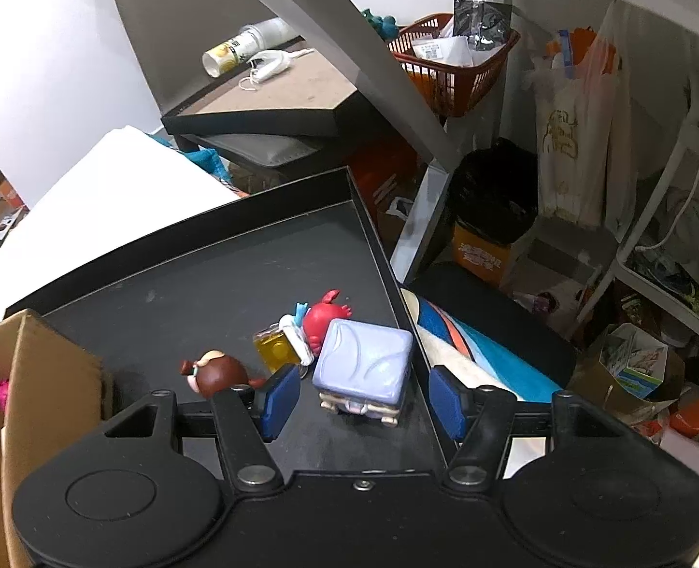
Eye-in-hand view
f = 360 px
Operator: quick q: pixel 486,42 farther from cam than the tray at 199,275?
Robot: yes
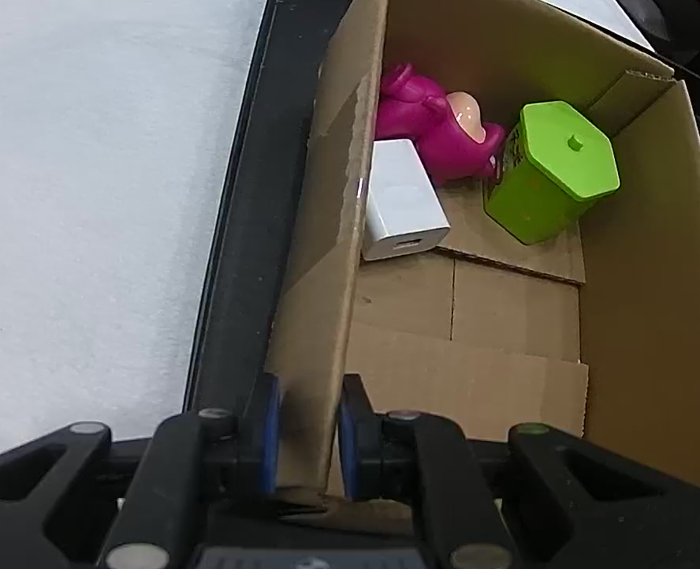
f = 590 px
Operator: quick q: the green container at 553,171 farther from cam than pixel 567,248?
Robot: no
